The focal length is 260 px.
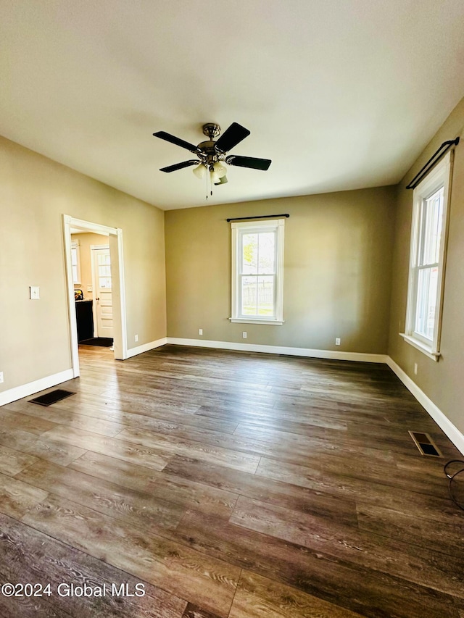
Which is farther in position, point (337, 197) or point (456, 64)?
point (337, 197)

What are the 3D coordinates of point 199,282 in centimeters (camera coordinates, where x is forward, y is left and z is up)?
(534, 66, 53)

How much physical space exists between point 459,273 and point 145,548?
2.89 m

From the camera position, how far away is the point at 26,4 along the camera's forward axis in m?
1.44

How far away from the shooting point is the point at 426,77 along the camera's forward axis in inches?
75.6

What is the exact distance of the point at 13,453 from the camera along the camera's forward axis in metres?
2.00

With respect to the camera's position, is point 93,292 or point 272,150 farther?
point 93,292

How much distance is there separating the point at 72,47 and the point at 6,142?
1.65m

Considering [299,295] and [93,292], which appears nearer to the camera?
[299,295]

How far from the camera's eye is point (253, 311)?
5059 mm

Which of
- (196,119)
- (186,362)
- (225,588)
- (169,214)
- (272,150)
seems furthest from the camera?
(169,214)

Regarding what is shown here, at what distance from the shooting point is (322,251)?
4.51m

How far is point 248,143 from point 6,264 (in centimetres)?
289

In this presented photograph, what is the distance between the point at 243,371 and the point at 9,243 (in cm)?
324

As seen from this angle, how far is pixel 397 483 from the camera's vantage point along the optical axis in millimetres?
1705

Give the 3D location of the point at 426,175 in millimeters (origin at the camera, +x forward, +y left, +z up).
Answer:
(2848, -2124, 1456)

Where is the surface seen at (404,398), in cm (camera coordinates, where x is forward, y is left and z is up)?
(296, -196, -102)

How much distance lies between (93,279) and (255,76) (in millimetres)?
5429

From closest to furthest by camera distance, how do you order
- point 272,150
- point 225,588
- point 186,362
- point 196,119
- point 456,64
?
point 225,588, point 456,64, point 196,119, point 272,150, point 186,362

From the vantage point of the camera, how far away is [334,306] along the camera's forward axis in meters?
4.50

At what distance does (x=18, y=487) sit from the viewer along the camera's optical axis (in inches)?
65.6

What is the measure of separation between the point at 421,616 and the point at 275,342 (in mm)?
3938

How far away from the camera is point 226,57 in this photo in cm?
178
